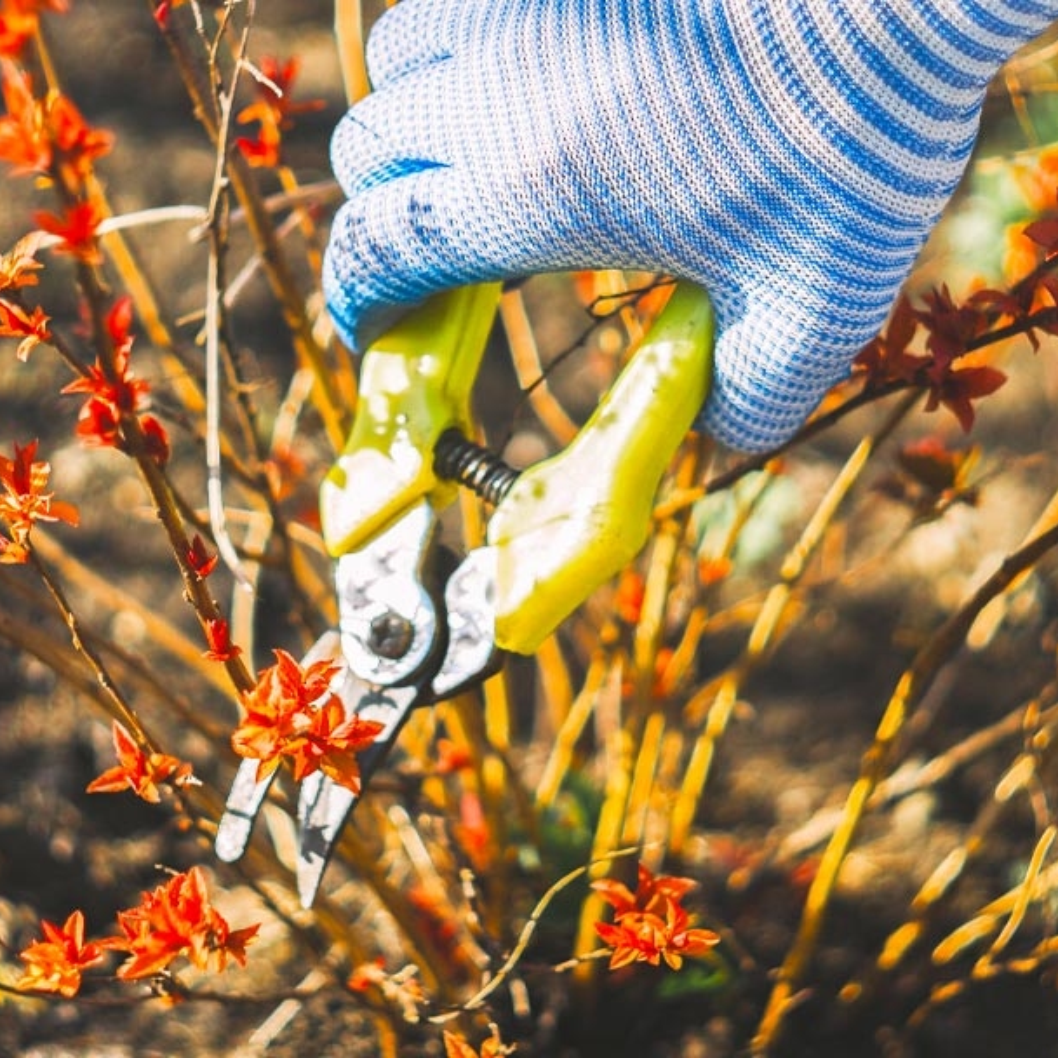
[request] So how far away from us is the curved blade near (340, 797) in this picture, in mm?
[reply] approx. 407 mm
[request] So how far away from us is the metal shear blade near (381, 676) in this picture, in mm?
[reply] approx. 389 mm
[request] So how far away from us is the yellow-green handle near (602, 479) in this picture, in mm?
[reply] approx. 379 mm
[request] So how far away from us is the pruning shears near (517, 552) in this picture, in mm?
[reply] approx. 379 mm
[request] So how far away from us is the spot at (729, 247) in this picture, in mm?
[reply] approx. 368 mm
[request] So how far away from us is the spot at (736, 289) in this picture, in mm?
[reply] approx. 374 mm
